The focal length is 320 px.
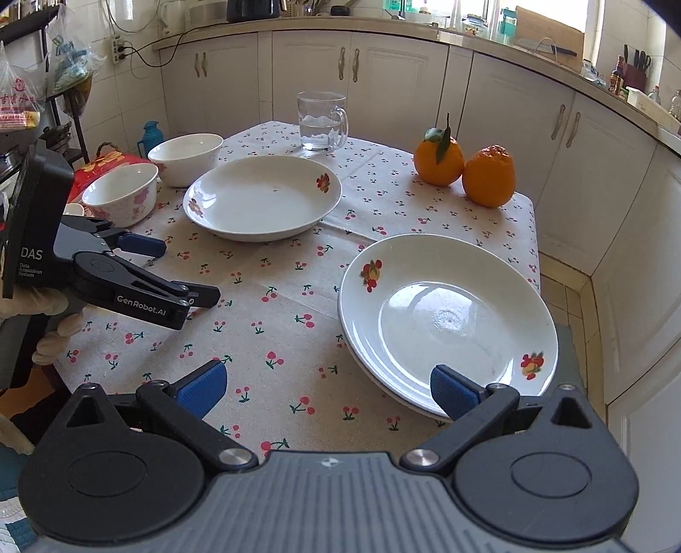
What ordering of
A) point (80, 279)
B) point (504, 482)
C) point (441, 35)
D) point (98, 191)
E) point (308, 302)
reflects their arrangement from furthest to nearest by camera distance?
point (441, 35) > point (98, 191) > point (308, 302) > point (80, 279) > point (504, 482)

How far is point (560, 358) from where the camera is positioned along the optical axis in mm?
855

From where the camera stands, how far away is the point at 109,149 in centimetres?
126.6

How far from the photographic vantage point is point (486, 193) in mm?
391

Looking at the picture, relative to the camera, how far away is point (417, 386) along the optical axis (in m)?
0.209

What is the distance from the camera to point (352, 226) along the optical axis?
350mm

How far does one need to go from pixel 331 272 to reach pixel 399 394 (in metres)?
0.153

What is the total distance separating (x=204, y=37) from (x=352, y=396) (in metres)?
1.717

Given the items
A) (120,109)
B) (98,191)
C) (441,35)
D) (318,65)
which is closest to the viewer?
(98,191)

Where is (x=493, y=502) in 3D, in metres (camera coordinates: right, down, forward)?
(0.028, 0.036, 0.040)

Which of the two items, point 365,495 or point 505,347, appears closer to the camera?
point 365,495

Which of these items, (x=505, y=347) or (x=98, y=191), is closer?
(x=505, y=347)

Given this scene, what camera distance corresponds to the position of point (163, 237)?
0.322 meters

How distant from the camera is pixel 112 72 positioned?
1.076 metres

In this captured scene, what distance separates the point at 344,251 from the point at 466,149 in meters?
0.981

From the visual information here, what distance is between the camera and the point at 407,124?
41.85 inches

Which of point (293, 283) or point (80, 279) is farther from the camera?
point (293, 283)

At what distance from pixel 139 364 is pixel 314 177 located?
29.4cm

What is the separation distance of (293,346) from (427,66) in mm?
1113

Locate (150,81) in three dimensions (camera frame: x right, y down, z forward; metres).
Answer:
(-1.048, -1.229, 1.323)

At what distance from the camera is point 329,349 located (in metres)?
0.237

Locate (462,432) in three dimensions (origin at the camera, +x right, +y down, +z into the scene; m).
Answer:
(0.031, 0.033, 0.064)

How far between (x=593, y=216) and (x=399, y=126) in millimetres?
844
